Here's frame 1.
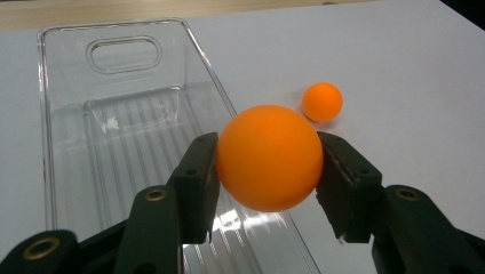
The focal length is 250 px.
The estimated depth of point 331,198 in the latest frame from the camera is 7.9 cm.
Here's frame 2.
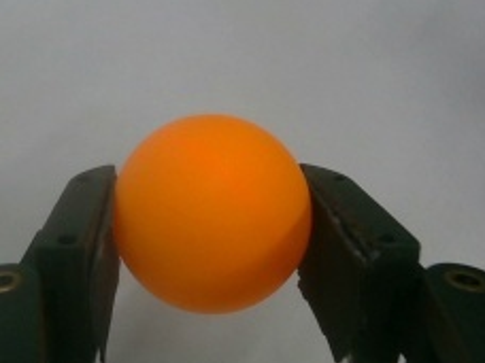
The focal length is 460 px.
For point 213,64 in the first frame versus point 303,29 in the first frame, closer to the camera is point 213,64 in the first frame.
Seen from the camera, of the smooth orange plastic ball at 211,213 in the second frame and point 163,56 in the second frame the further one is point 163,56 in the second frame.
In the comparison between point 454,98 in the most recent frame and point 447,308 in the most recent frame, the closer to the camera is point 447,308 in the most recent frame.
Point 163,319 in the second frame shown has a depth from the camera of 14.6 cm.
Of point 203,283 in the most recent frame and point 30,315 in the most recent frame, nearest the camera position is point 30,315 in the most recent frame.
